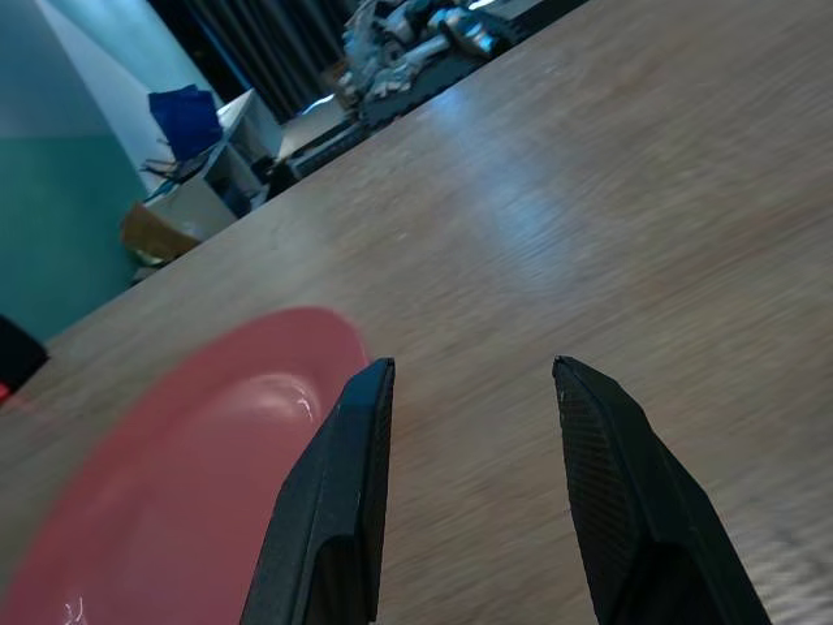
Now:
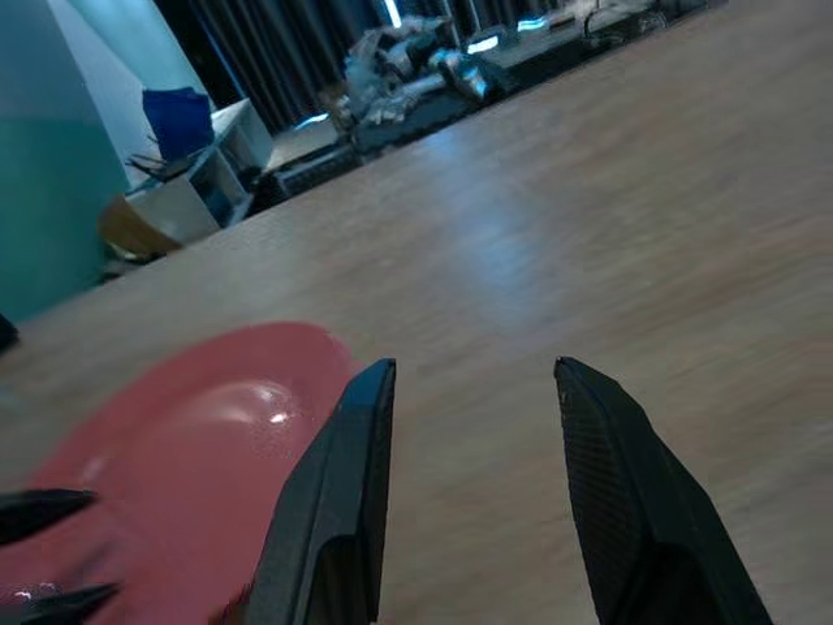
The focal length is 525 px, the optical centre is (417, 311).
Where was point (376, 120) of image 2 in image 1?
[381, 92]
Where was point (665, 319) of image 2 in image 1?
[721, 263]
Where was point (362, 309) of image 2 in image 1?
[380, 289]
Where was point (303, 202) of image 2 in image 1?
[311, 184]
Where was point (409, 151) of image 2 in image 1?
[413, 117]
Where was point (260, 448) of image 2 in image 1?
[285, 449]
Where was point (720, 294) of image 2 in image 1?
[784, 228]
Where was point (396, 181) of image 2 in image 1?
[404, 149]
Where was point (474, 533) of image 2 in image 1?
[523, 529]
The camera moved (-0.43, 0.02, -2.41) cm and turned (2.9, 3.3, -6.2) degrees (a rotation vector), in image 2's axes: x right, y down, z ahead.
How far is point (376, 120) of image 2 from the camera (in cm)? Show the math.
In image 1: (381, 92)
Lens distortion: small
With the camera's turn undone = (381, 92) rotated by (-2.9, -3.3, 6.2) degrees = (374, 118)
Shift in x = 374 - 376 = -2 px, too small to triangulate
Depth by eye ≈ 162.8 cm
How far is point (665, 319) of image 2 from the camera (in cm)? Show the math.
In image 1: (721, 263)
Lens distortion: small
With the camera's turn undone = (721, 263) rotated by (-2.9, -3.3, 6.2) degrees = (683, 321)
Shift in x = 683 - 665 = 18 px
Pixels from centre = 683 - 417 = 266 px
Depth = (focal length × move right - pixels from centre × move ahead) / shift = (525 × (-0.43) - 266 × (-2.41)) / 18 = (-225.75 - (-641.06)) / 18 = 415.31 / 18 = 23.1 cm
